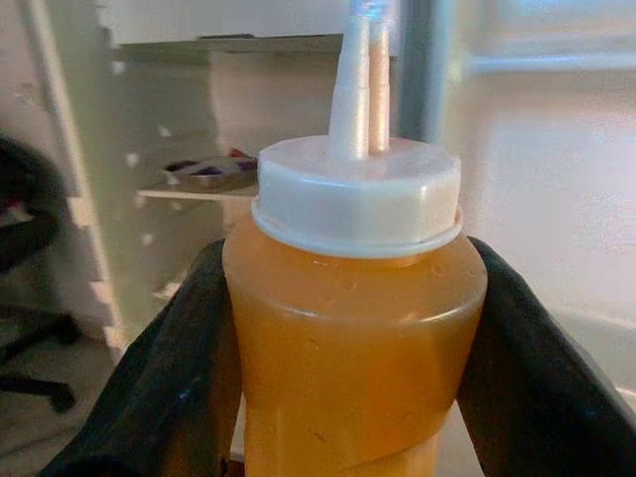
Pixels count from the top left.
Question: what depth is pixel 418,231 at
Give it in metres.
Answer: 0.062 meters

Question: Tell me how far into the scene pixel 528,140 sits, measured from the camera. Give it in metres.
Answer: 0.282 meters

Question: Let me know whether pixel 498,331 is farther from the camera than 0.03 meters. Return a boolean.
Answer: true

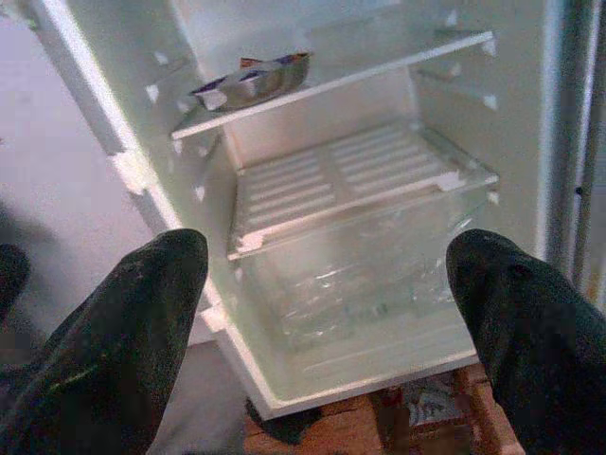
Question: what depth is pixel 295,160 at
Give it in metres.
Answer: 0.679 meters

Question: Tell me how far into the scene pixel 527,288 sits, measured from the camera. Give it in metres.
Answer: 0.070 meters

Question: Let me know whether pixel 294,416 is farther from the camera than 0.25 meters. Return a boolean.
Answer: true

